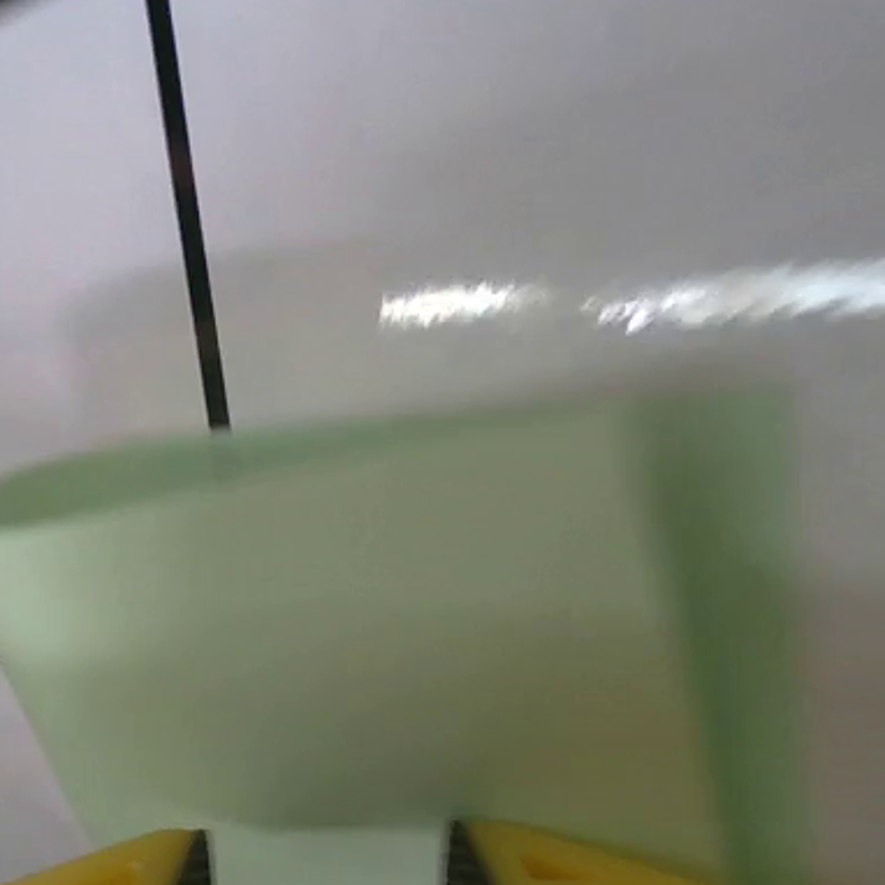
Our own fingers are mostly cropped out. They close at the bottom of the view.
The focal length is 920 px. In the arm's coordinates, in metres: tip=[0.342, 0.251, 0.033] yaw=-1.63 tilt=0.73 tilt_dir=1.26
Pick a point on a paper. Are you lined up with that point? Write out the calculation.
Paper: at (357, 619)
Where the gripper would land if lowered straight down: (418, 806)
Gap right in the picture ~ -0.006 m
Gap up in the picture ~ 0.022 m
Picture right, in the arm's axes = (cos(yaw), sin(yaw)) = (cos(-1.63), sin(-1.63)) = (-0.059, -0.998)
Picture up, in the arm's axes = (-sin(yaw), cos(yaw)) = (0.998, -0.059)
Move = gap right * picture right + gap up * picture up = -0.006 * (-0.059, -0.998) + 0.022 * (0.998, -0.059) = (0.022, 0.005) m
Goal = tip + move = (0.342, 0.251) + (0.022, 0.005) = (0.364, 0.256) m
Length of the move = sqrt(0.022**2 + 0.005**2) = 0.023 m
Lined up (within 0.02 m)? 0.023 >= 0.02, so no
